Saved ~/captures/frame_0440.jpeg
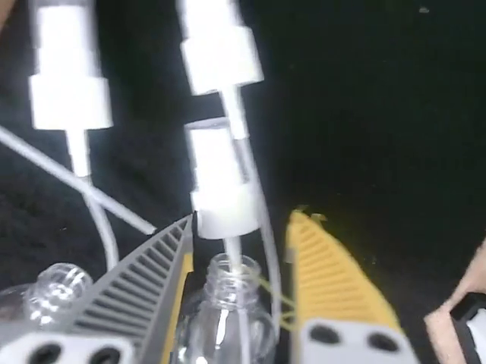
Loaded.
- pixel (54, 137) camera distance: 14.2 cm.
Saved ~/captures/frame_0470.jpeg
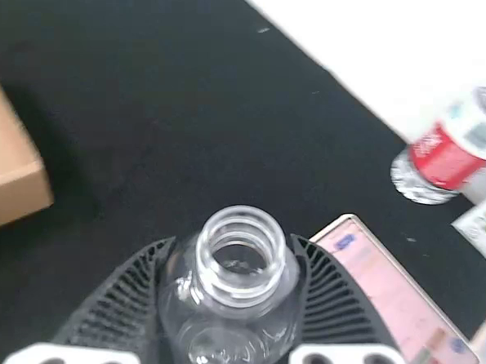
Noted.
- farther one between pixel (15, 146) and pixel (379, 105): Pixel (379, 105).
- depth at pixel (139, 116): 36.2 cm.
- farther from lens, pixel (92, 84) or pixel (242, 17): Pixel (242, 17).
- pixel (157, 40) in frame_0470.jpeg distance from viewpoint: 41.4 cm.
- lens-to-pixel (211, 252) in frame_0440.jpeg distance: 14.4 cm.
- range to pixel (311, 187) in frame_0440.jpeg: 14.6 cm.
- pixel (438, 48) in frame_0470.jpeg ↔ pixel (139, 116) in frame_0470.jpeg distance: 35.6 cm.
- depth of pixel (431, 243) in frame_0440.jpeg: 14.9 cm.
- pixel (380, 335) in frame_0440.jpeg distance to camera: 7.7 cm.
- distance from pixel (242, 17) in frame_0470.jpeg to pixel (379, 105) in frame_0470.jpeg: 22.5 cm.
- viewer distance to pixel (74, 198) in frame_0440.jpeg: 14.8 cm.
